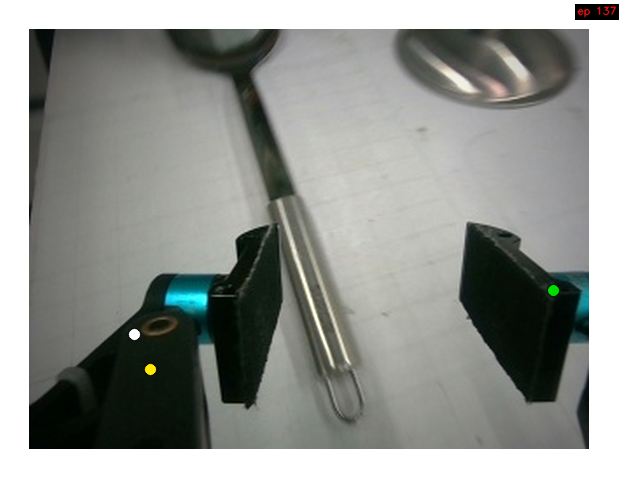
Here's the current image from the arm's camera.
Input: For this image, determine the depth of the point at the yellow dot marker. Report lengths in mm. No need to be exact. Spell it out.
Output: Fifty-eight millimetres
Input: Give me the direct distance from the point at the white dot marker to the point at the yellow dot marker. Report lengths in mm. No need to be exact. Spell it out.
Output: Ten millimetres
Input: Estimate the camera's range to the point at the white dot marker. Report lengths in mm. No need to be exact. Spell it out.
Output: Sixty-six millimetres
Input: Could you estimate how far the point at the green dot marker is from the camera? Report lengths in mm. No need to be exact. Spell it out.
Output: Sixty-six millimetres
